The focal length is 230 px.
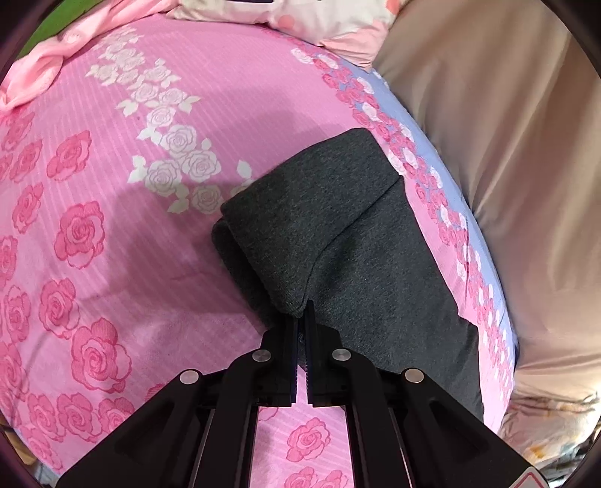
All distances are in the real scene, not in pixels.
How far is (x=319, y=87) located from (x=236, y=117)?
13.9 cm

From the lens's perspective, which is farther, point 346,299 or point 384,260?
point 384,260

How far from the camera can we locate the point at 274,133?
0.564 ft

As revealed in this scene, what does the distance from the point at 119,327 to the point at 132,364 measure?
2.1 cm

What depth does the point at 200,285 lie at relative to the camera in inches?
4.66

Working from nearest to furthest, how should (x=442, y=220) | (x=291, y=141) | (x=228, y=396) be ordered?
1. (x=228, y=396)
2. (x=291, y=141)
3. (x=442, y=220)

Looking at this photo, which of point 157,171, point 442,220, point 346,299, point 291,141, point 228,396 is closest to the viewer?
point 228,396

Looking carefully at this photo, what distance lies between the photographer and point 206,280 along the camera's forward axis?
0.121 m

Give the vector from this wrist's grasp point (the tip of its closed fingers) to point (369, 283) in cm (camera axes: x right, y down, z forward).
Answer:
(5.2, -1.2, 3.9)

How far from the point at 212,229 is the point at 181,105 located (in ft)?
0.347

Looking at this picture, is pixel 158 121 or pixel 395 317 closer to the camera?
pixel 158 121

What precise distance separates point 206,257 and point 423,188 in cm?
30.4

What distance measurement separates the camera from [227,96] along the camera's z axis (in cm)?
15.6

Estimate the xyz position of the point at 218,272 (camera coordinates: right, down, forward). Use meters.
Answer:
(-0.047, 0.011, 0.126)

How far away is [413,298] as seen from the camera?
0.653 ft

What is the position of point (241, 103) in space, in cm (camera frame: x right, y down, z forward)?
(-5.0, -12.6, 16.2)

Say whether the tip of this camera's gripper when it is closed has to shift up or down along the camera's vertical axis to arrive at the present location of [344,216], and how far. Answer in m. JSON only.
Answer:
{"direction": "up", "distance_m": 0.060}

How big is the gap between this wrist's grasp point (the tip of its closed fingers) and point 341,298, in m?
0.037

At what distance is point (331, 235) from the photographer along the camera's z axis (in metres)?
0.154

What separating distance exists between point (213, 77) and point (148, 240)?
0.157 m

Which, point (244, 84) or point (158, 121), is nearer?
point (158, 121)

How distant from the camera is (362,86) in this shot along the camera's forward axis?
0.961ft

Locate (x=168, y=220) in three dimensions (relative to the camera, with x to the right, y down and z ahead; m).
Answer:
(-0.076, -0.018, 0.116)

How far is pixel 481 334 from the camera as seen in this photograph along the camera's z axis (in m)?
0.330

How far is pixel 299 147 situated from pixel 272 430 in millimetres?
215

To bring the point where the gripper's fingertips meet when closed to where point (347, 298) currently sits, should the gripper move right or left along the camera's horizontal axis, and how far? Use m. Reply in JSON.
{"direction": "right", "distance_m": 0.032}

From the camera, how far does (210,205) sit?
0.431 ft
